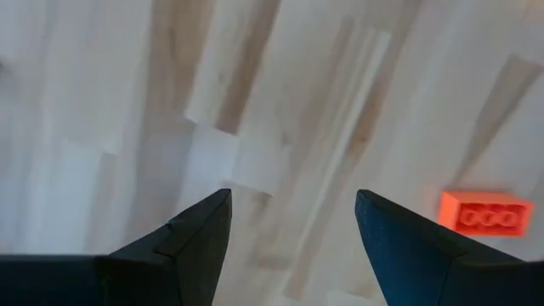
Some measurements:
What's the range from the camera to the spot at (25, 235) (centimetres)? around 24.1 centimetres
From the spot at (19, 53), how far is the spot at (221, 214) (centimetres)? around 22.8 centimetres
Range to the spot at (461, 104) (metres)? around 0.222 metres
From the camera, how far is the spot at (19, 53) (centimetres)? around 20.2 centimetres
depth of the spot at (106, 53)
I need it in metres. around 0.204 metres
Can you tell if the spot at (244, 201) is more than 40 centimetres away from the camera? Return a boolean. false
